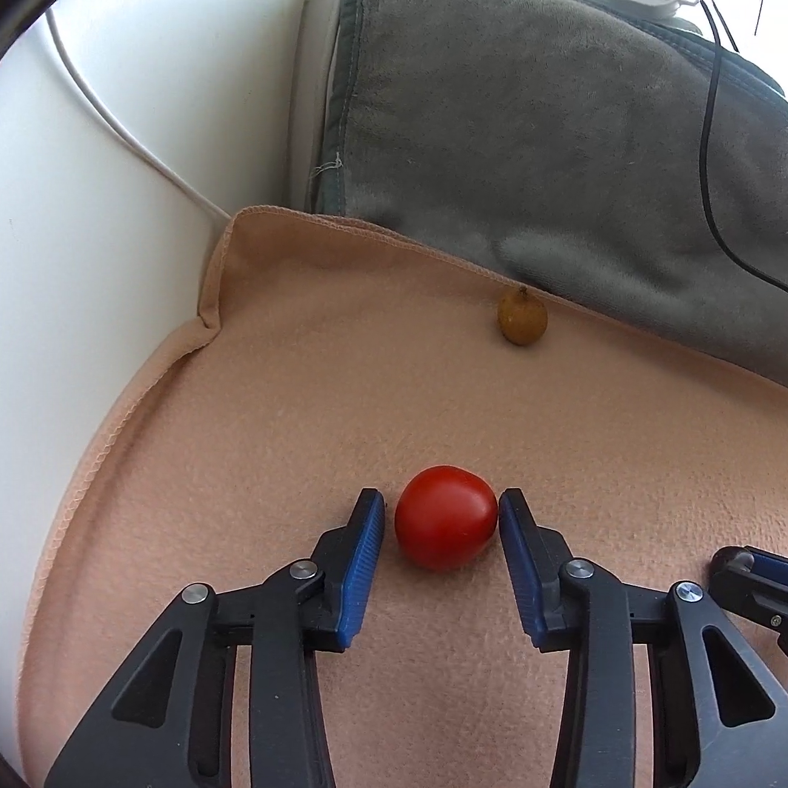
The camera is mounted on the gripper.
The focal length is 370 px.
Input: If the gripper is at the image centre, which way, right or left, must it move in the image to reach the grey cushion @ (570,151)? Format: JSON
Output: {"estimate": "right"}
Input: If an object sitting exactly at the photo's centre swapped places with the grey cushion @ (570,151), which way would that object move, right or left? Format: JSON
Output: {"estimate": "right"}
